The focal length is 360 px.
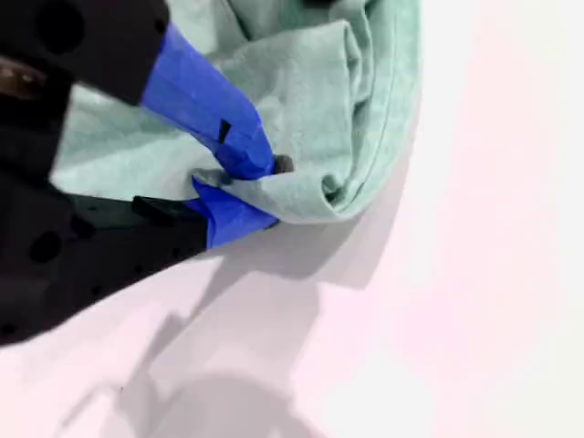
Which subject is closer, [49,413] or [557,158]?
[557,158]

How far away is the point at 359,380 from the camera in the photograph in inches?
4.32

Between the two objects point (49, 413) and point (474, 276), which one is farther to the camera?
point (49, 413)

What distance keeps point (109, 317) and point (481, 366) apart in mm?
163

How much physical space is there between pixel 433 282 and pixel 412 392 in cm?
3.4

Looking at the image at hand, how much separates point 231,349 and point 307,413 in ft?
0.120

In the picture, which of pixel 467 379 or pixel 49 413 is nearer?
pixel 467 379

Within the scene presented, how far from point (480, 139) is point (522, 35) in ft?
0.125

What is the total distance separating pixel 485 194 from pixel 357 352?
0.063 meters

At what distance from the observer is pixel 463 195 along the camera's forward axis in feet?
0.374

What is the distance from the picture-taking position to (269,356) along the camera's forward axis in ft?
0.411

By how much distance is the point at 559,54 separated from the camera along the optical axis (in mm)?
111

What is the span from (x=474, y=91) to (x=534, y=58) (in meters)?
0.019

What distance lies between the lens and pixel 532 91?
11.2 centimetres

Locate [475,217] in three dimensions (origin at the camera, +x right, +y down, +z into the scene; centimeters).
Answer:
(5.6, -0.2, 11.1)

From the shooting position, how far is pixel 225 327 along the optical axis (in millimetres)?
137

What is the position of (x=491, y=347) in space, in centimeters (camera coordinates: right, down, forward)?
(5.5, 3.5, 10.1)

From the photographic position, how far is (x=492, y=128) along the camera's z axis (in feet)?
0.377

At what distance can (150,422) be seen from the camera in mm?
142

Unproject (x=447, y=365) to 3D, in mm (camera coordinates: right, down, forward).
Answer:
(45, 41, 104)

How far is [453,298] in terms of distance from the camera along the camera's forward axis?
0.108 metres
